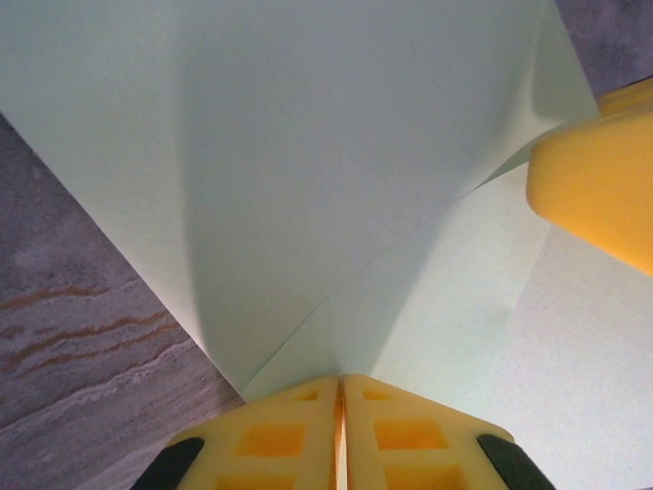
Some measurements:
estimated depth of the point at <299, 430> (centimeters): 6.8
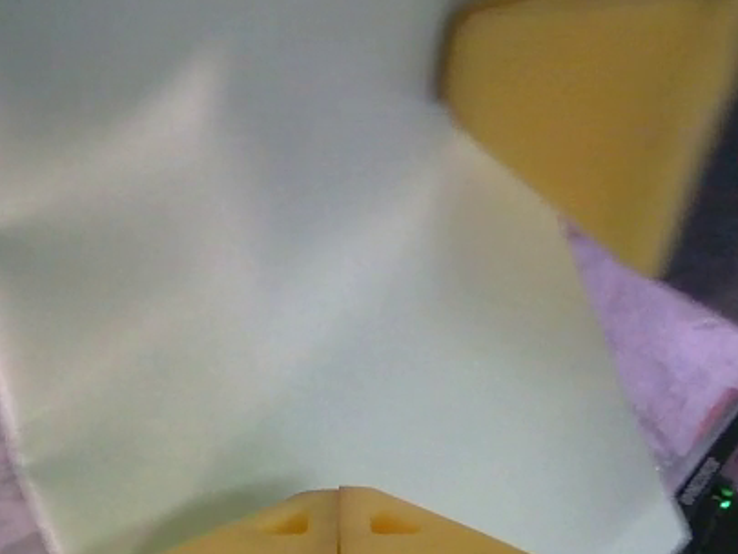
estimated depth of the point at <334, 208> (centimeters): 9.8
